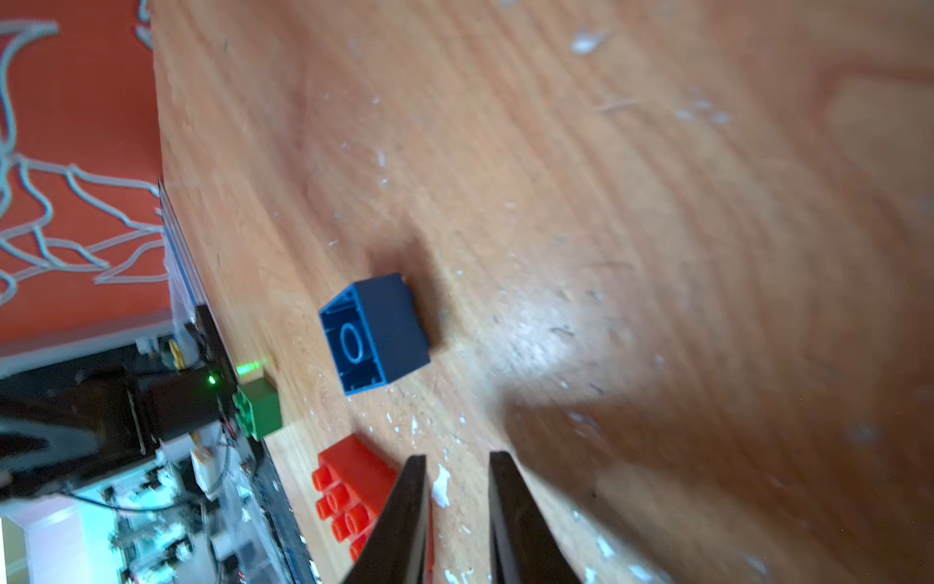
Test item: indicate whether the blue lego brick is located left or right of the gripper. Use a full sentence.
To center on the blue lego brick, the arm must translate left.
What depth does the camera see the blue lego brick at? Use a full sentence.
The picture puts the blue lego brick at a depth of 4.1 inches.
